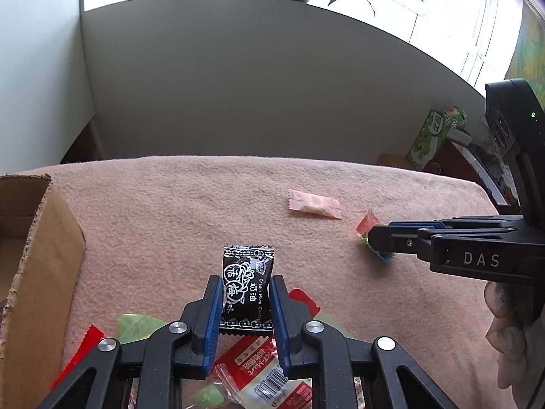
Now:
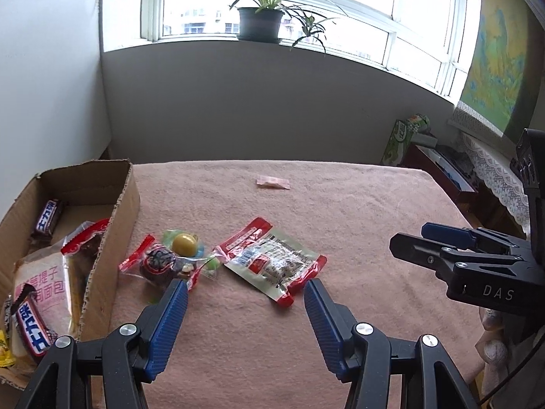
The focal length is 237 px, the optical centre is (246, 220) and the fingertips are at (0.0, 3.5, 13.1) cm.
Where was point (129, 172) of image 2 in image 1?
[43, 198]
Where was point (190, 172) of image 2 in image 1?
[174, 179]
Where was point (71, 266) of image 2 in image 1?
out of view
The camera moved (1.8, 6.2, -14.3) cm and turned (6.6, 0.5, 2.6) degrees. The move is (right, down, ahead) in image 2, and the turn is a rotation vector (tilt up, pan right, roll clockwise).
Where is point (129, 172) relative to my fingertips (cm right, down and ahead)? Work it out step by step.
Match in image 1: (43, 198)
Lens distortion: too large to triangulate
Depth ≈ 22.9 cm
Right of the camera ≈ -12.6 cm
Down from the camera ≈ -5.2 cm
Offset = (right, down, depth) − fingertips = (-12.6, -5.2, 22.9) − (0.0, 3.5, 13.1) = (-12.6, -8.7, 9.8) cm
Between the fingers? no
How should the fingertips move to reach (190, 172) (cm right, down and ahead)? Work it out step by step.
Match in image 1: (174, 179)
Lens distortion: small
Corrected for the turn = (174, 179) rotated by (-6.6, -0.5, -2.6) degrees = (171, 210)
Parallax in y = 210 − 172 = 38 px
Pixels from centre = 210 − 220 = -10 px
Depth = (focal length × move down − pixels from centre × move ahead) / parallax = (237 × 6.2 − (-10) × (-14.3)) / 38 = (1469.4 − 143) / 38 = 1326.4 / 38 = 34.9 cm
Right of the camera ≈ -8.5 cm
Down from the camera ≈ -7.4 cm
Offset = (right, down, depth) − fingertips = (-8.5, -7.4, 34.9) − (0.0, 3.5, 13.1) = (-8.5, -10.9, 21.8) cm
Between the fingers? no
